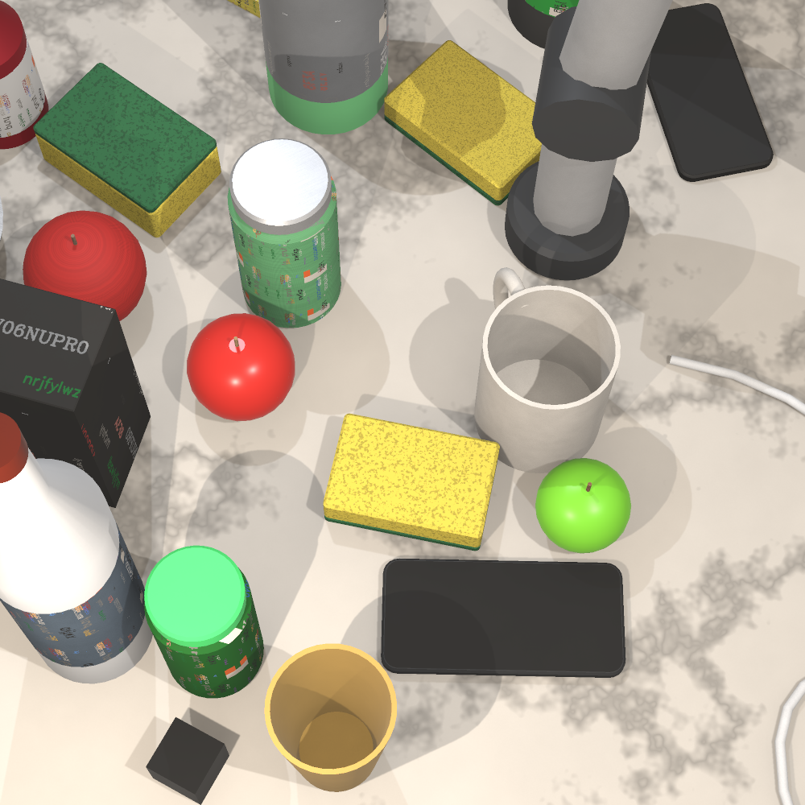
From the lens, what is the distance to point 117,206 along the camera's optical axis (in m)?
1.147

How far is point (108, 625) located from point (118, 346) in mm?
166

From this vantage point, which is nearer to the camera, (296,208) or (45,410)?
(45,410)

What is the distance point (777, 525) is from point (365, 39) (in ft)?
1.387

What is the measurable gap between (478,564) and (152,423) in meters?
0.238

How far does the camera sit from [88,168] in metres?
1.125

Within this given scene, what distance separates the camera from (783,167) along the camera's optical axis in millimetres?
1177

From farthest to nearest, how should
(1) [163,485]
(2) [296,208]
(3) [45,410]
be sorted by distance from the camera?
(1) [163,485] → (2) [296,208] → (3) [45,410]

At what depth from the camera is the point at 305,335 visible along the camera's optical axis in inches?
44.03

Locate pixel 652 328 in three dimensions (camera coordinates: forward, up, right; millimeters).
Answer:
(1123, 51, 172)

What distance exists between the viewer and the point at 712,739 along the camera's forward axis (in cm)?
100.7

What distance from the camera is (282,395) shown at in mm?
1061

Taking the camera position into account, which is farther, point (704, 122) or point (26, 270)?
point (704, 122)

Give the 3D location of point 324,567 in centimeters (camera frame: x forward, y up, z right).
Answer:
(105.1, -10.6, -5.0)

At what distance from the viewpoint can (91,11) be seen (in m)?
1.227

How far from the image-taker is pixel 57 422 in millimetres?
946

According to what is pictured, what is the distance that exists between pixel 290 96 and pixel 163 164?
0.104 metres
